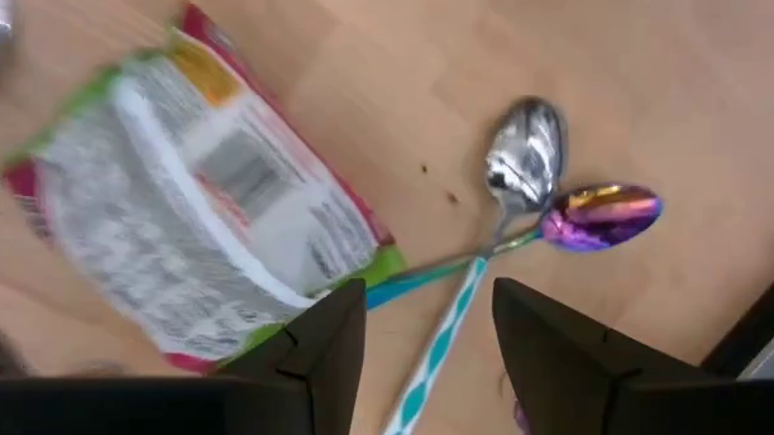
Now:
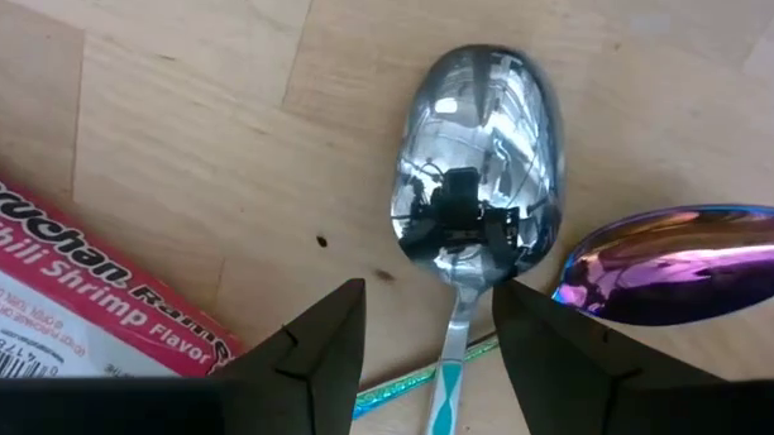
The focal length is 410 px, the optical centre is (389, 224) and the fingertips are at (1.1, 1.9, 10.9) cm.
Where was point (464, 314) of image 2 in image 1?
[502, 228]
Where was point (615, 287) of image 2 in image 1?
[579, 221]
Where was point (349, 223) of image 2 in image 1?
[444, 163]
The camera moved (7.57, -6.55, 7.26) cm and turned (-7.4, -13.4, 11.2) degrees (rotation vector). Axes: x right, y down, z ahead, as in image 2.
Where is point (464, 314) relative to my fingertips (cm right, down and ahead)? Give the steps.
Same point in image 1: (502, 228)
Lens distortion: small
Without the rotation = (502, 228) rotated by (7.4, 13.4, -11.2) degrees = (609, 138)
Disparity in y = 138 - 314 = -176 px
Pixels from centre = 138 - 224 = -86 px
Depth = (focal length * move down - pixels from centre * move ahead) / disparity = (410 * (-6.55) - (-86) * 7.26) / (-176) = (-2685.5 - (-624.36)) / (-176) = -2061.14 / (-176) = 11.7 cm
Right of the camera = (x - centre x) * depth / focal length = (464 - 389) * 11.7 / 410 = 2.1 cm
Down from the camera = (y - centre y) * depth / focal length = (314 - 224) * 11.7 / 410 = 2.6 cm
Offset = (right, down, depth) - fingertips = (2.1, 2.6, 11.7) - (1.1, 1.9, 10.9) = (1.0, 0.7, 0.8) cm
Would closing now pinch that exact spot? maybe
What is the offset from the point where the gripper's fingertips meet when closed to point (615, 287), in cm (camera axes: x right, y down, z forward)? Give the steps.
Same point in image 1: (579, 221)
Lens distortion: small
Without the rotation = (579, 221) rotated by (7.4, 13.4, -11.2) degrees = (706, 109)
Disparity in y = 109 - 287 = -178 px
Pixels from centre = 109 - 224 = -115 px
Depth = (focal length * move down - pixels from centre * move ahead) / disparity = (410 * (-6.55) - (-115) * 7.26) / (-178) = (-2685.5 - (-834.9)) / (-178) = -1850.6 / (-178) = 10.4 cm
Right of the camera = (x - centre x) * depth / focal length = (615 - 389) * 10.4 / 410 = 5.7 cm
Down from the camera = (y - centre y) * depth / focal length = (287 - 224) * 10.4 / 410 = 1.6 cm
Offset = (right, down, depth) - fingertips = (5.7, 1.6, 10.4) - (1.1, 1.9, 10.9) = (4.6, -0.3, -0.5) cm
Would closing now pinch that exact spot? maybe
